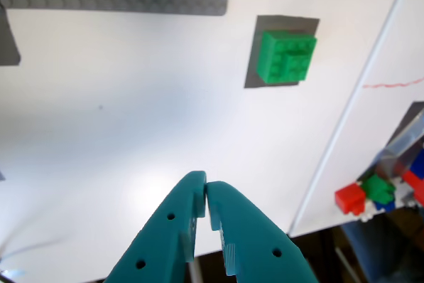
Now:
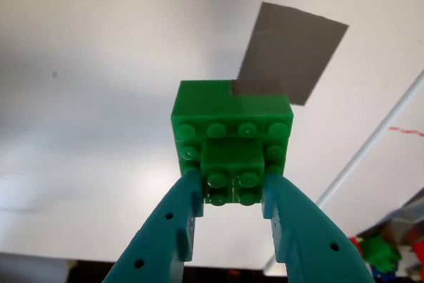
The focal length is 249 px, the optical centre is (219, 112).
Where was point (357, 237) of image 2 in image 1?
[357, 181]
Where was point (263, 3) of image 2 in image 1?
[257, 16]
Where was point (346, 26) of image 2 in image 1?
[318, 19]
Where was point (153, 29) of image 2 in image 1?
[180, 53]
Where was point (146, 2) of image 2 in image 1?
[173, 34]
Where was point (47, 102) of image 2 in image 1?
[98, 131]
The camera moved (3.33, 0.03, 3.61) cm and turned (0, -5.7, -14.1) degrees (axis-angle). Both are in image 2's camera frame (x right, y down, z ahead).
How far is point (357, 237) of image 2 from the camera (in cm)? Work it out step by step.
Same point in image 1: (357, 181)
Lens distortion: small
With the camera's turn undone = (357, 181) rotated by (0, 5.7, 14.1) degrees = (368, 222)
Shift in y = 222 − 237 = -15 px
Pixels from centre = 222 − 112 = 110 px
Depth = (focal length × move down − pixels from centre × move ahead) / shift = (249 × 0.03 − 110 × 3.61) / (-15) = (7.47 − 397.1) / (-15) = -389.63 / (-15) = 26.0 cm
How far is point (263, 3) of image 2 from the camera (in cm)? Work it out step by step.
Same point in image 1: (257, 16)
Lens distortion: small
With the camera's turn undone = (257, 16) rotated by (0, 5.7, 14.1) degrees = (306, 29)
Shift in x = 306 − 263 = 43 px
Pixels from centre = 306 − 219 = 87 px
Depth = (focal length × move right − pixels from centre × move ahead) / shift = (249 × 3.33 − 87 × 3.61) / 43 = (829.17 − 314.07) / 43 = 515.1 / 43 = 12.0 cm
